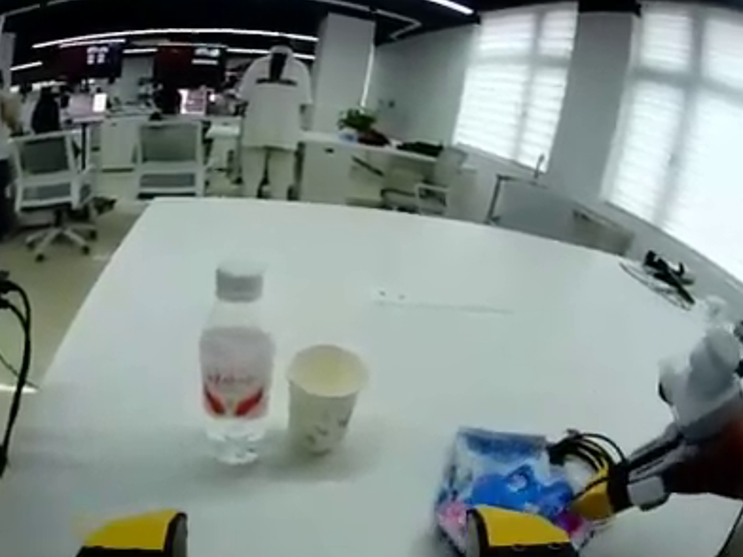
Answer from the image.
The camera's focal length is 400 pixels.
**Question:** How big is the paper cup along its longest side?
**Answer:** ~97 millimeters.

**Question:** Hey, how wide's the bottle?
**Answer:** ~51 millimeters.

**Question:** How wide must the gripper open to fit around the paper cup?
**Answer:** ~55 millimeters.

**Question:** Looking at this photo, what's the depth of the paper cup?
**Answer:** ~335 millimeters.

